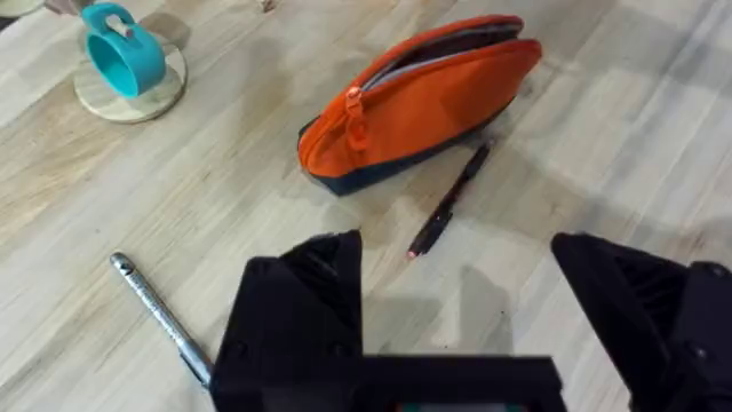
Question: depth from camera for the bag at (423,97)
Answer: 330 mm.

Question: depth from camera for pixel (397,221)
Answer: 381 mm.

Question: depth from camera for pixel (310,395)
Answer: 95 mm.

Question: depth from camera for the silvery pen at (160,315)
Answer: 337 mm.

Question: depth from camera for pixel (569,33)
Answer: 458 mm.

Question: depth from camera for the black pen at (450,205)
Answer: 383 mm.

